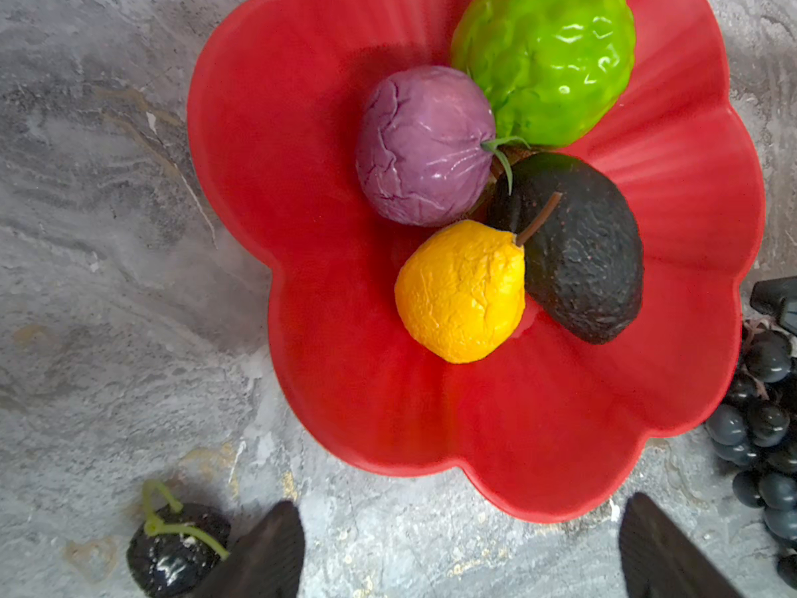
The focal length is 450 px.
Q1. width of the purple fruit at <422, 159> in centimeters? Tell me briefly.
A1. Around 5.0 centimetres across.

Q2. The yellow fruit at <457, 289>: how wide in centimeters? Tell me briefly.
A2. Looks like 5.3 centimetres.

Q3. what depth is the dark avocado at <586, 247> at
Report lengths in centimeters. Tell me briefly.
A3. It's roughly 17.9 centimetres from the lens.

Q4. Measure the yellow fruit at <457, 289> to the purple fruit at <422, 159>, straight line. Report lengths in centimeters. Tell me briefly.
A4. Best guess: 4.5 centimetres.

